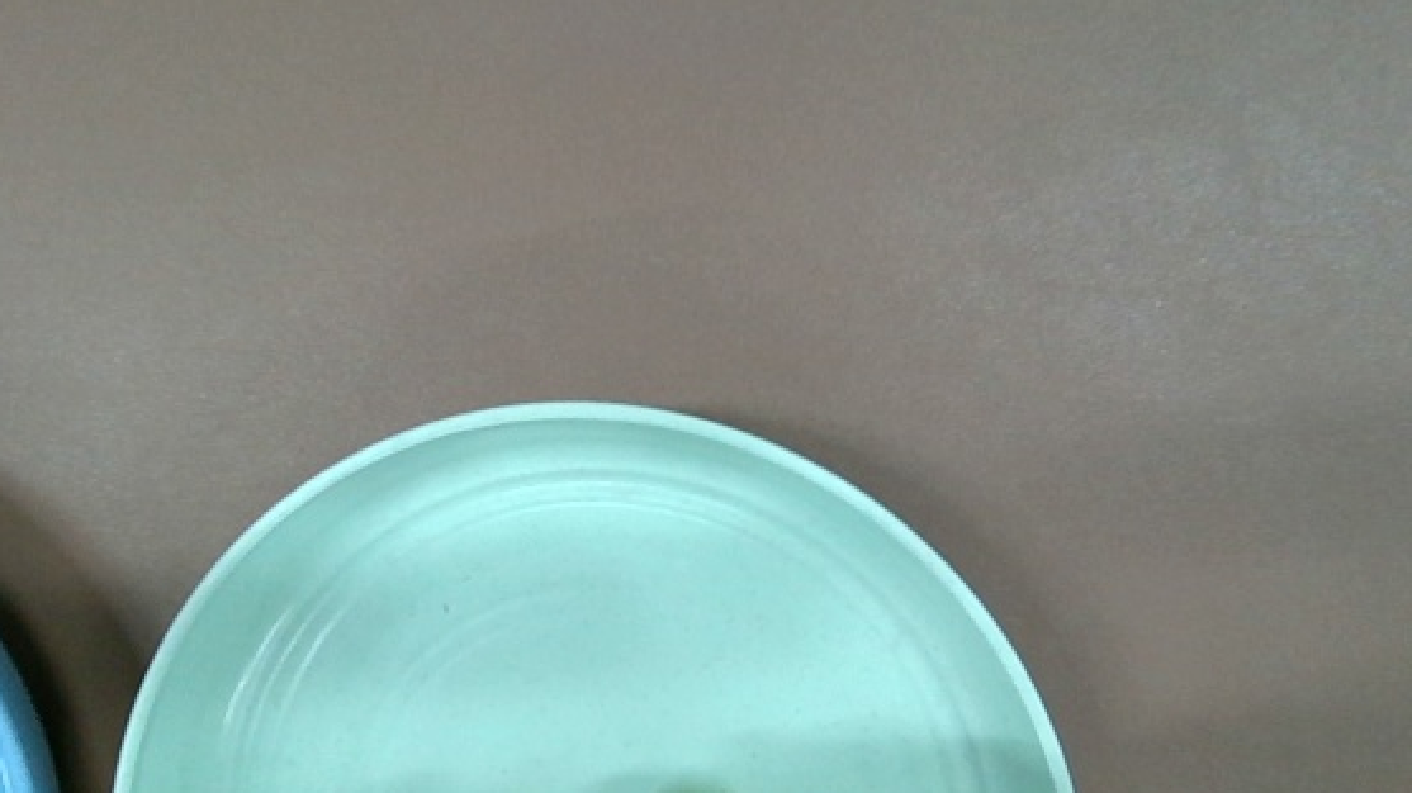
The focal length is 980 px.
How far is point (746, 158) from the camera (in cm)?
21.1
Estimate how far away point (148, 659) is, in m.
0.232
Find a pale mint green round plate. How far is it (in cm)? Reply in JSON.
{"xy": [551, 614], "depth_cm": 21.5}
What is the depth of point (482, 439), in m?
0.195
